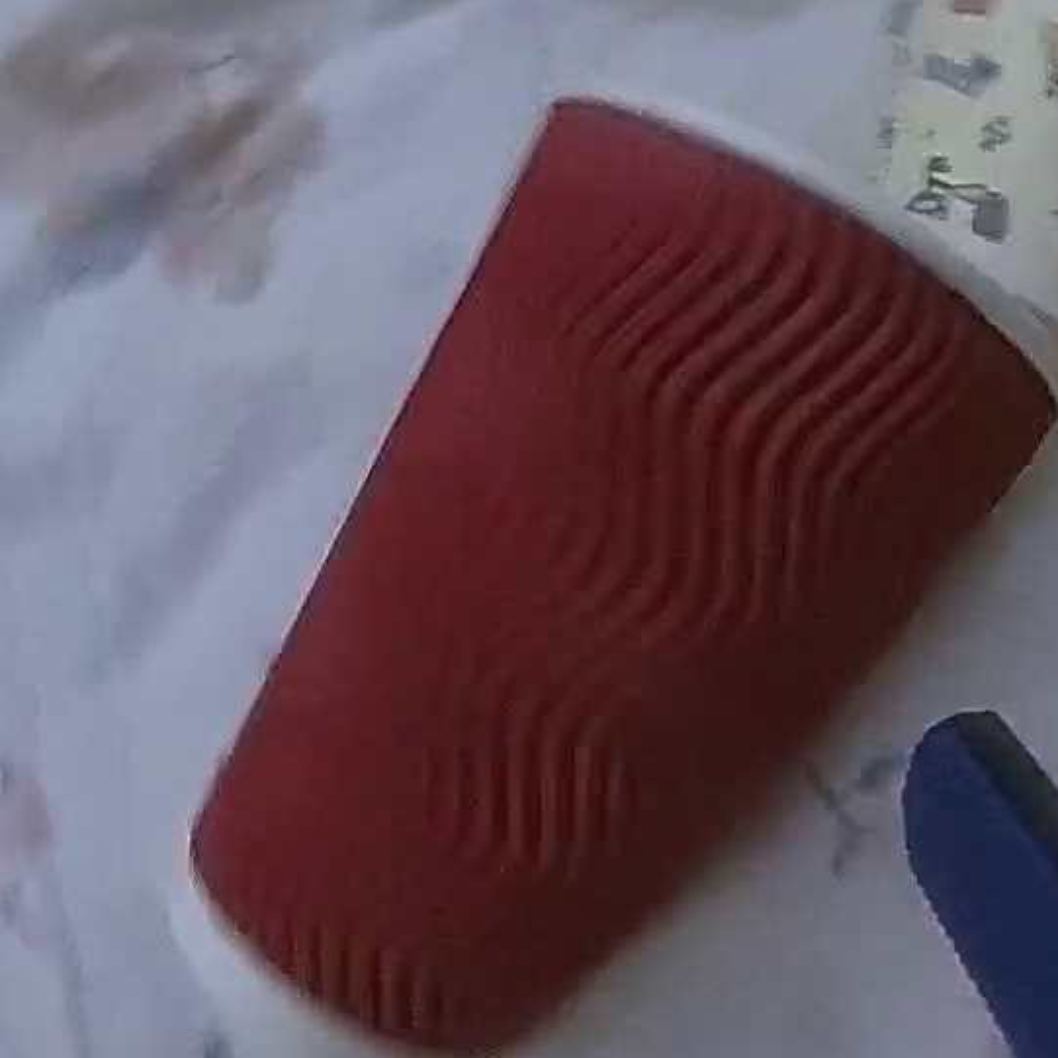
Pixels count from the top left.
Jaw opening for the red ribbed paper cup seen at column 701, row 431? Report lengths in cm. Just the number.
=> 6.6
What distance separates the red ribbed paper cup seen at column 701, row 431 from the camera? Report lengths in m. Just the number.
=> 0.127
